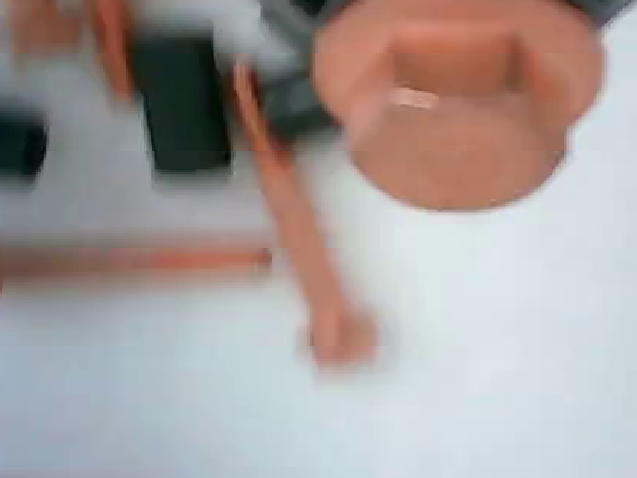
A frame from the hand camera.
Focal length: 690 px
Question: Between the point at (315, 309) and the point at (321, 282), what's the distance in centimetres?
Answer: Around 1.3 centimetres.

Question: What's the depth of the point at (315, 309) in this frame in centimetres?
Answer: About 31.8 centimetres.

Question: Could you work out the distance between the point at (63, 131) and the point at (57, 84) in centimetres?
Answer: I'd say 2.4 centimetres.

Question: Estimate the distance between the camera and the point at (301, 254). In centimetres, please.
Answer: Depth: 31.9 centimetres.

